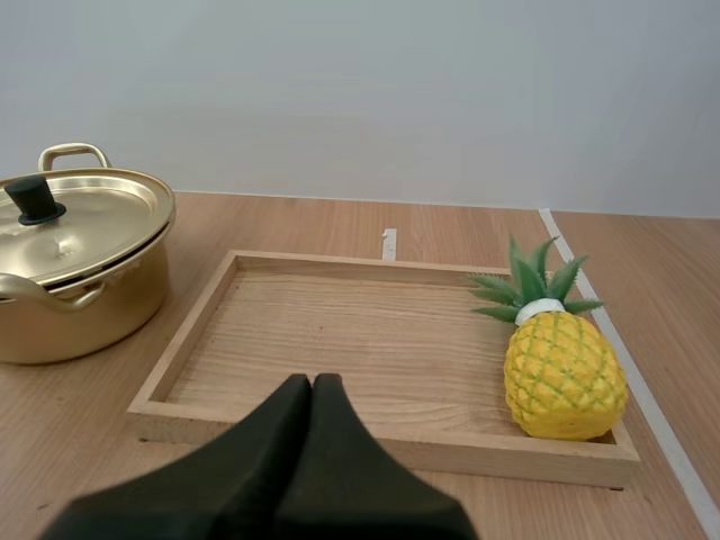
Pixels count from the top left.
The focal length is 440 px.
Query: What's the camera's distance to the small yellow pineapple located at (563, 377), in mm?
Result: 205 mm.
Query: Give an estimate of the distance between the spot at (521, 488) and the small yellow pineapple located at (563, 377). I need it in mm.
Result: 66 mm.
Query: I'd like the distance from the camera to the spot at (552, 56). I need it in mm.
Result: 384 mm.
